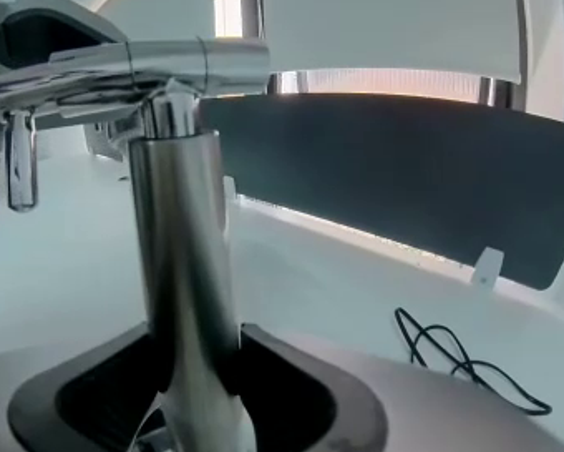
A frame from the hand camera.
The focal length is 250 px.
Question: What is the depth value of point (x=121, y=162)? Roughly is fine.
Answer: Roughly 101 cm

Question: Which is closer: the upright lamp post seen at (x=183, y=284), point (x=302, y=220)?
Answer: The upright lamp post seen at (x=183, y=284)

Question: Does point (x=322, y=24) fall at a range of less than 100 cm from the camera? Reply YES or NO.
Answer: YES

Question: In this picture, how far from the camera is point (x=171, y=235)? Roughly is fine.
Answer: Roughly 6 cm

Question: Could you estimate how far point (x=257, y=175) is from the camera? Roughly is fine.
Answer: Roughly 57 cm

Question: Guess how far point (x=246, y=32) is from the lens. Roughly is fine.
Answer: Roughly 70 cm

Question: What's the spatial distance between the upright lamp post seen at (x=183, y=284) and point (x=302, y=220)? Roughly is fine.
Answer: Roughly 49 cm

Question: How far from the camera would you say point (x=364, y=105) is? Roughly is fine.
Answer: Roughly 40 cm

